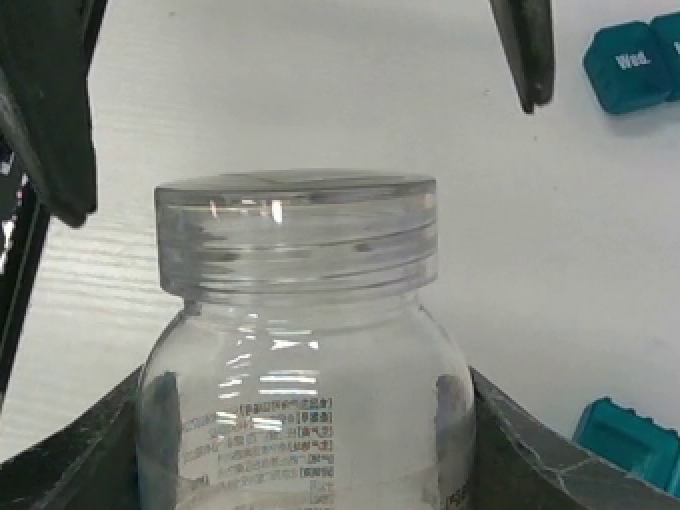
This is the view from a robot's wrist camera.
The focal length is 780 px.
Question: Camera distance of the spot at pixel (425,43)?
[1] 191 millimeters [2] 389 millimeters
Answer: [2]

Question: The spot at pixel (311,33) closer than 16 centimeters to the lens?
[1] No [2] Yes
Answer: [1]

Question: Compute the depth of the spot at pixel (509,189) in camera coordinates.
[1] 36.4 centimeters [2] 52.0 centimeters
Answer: [1]

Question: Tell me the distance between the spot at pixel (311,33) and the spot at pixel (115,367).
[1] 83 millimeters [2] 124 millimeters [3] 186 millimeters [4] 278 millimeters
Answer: [3]

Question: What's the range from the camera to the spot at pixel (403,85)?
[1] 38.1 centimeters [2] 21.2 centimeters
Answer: [1]

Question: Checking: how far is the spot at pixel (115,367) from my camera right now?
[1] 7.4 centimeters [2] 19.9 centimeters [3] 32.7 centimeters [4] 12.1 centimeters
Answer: [3]

